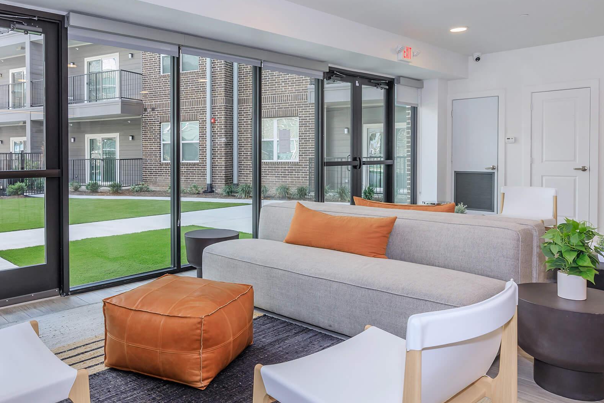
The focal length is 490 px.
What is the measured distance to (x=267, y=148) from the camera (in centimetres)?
537

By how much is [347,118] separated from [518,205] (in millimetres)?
2479

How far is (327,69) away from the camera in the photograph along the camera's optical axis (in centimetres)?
586

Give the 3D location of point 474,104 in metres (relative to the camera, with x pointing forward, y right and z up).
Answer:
(7.37, 2.52, 1.44)

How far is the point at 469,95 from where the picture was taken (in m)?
7.38

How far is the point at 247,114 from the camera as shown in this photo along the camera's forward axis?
17.0ft

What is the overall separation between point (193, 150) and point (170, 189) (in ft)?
1.46

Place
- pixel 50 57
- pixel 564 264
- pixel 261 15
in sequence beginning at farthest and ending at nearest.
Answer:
pixel 261 15 → pixel 50 57 → pixel 564 264

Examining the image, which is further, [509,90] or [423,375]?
[509,90]

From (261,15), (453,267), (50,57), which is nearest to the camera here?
(453,267)

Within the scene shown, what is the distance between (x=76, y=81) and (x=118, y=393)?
261cm

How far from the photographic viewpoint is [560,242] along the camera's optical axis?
2292 mm

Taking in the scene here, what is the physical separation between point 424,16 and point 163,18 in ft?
9.08

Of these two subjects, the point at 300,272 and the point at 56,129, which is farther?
the point at 56,129

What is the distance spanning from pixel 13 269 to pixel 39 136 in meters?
1.03

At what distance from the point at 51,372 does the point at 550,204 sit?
4329 mm

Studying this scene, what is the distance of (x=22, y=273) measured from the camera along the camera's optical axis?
11.7 feet

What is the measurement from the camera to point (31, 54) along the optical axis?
3.56 metres

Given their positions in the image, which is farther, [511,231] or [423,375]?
[511,231]

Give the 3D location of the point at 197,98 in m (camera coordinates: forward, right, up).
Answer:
(4.61, -1.01, 1.00)

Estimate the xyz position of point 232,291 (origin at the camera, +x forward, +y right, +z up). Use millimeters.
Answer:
(2585, -378, -481)

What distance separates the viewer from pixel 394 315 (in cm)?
256

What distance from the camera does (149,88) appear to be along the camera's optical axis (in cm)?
431
